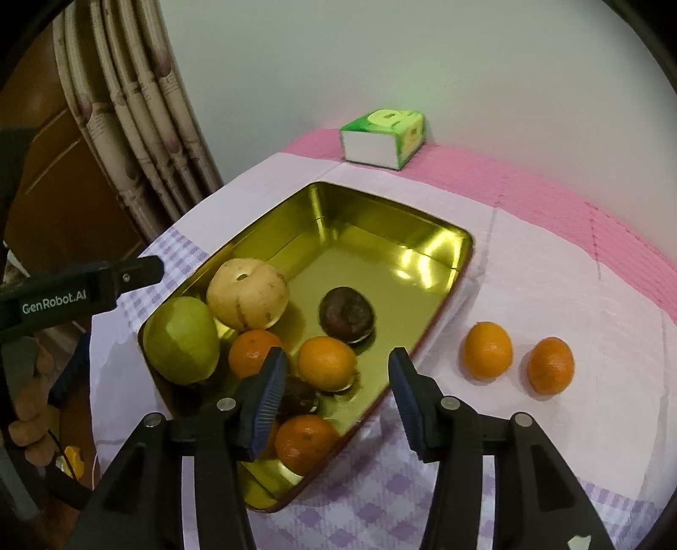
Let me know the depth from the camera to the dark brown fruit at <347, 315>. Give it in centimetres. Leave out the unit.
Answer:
17.8
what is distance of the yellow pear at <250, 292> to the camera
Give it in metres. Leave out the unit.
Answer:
0.175
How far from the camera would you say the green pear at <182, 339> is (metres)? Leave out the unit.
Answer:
0.149
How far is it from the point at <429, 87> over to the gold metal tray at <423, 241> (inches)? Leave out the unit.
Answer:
12.1
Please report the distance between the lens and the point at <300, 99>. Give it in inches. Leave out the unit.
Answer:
18.9
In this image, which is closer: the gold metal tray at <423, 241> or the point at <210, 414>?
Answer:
point at <210, 414>
